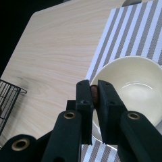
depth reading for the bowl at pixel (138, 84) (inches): 10
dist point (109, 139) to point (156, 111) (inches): 7
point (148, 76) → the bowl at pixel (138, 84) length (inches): 1
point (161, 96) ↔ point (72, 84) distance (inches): 8
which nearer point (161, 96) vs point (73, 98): point (161, 96)
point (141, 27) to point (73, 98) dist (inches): 9
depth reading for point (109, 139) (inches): 3
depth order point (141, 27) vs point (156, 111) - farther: point (141, 27)
